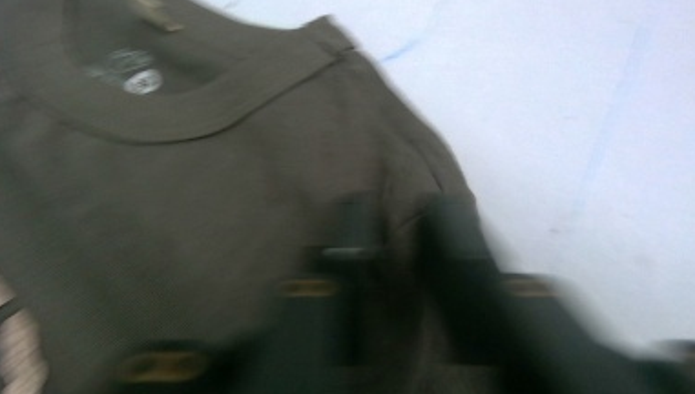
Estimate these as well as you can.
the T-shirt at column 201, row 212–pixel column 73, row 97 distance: 7.3cm
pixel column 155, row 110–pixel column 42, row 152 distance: 3.4cm
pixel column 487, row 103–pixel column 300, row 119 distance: 6.5cm
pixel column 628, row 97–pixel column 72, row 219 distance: 17.5cm
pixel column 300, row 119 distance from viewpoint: 12.1cm
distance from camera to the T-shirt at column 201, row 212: 10.4cm
